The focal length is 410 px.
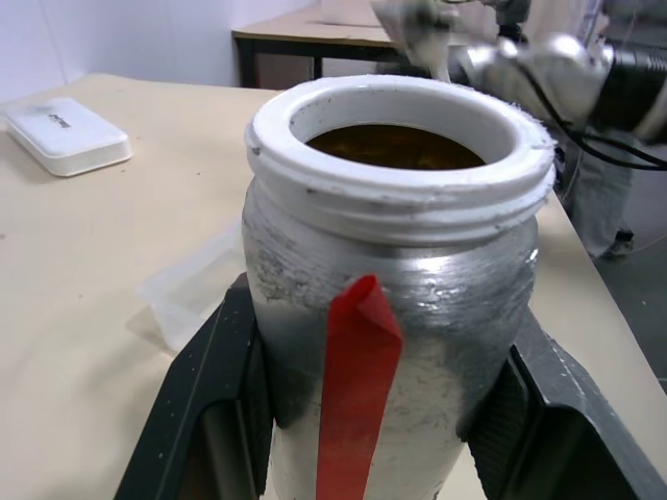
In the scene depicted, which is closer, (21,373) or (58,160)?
(21,373)

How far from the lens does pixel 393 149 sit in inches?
2.83

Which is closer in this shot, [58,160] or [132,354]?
[132,354]

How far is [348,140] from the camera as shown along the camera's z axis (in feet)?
0.23

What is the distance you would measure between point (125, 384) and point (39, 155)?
1.039 feet

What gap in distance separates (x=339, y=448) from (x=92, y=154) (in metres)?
0.43

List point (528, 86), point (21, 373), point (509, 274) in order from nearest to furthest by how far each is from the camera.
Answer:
point (509, 274) < point (21, 373) < point (528, 86)

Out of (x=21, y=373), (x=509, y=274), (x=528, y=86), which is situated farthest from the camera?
(x=528, y=86)

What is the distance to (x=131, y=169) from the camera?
0.44m

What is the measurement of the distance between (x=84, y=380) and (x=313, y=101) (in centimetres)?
22.8

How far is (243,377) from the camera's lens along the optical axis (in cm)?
6.0

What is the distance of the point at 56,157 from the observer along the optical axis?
0.39 m

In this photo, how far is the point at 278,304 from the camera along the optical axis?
0.194 ft

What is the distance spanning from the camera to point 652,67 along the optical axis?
288mm

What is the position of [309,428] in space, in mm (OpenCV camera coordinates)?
(-4, 29, 67)

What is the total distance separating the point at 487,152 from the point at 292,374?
0.151 feet

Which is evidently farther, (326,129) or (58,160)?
(58,160)

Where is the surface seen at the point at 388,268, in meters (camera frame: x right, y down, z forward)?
(0.007, 0.002, 0.053)

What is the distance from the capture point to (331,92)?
6.5 centimetres

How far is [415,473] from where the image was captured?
71 millimetres

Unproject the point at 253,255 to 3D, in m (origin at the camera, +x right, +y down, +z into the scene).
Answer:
(-0.012, 0.001, 0.060)

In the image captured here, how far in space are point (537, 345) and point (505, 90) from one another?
0.30 meters

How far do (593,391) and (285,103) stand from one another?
6.3 cm
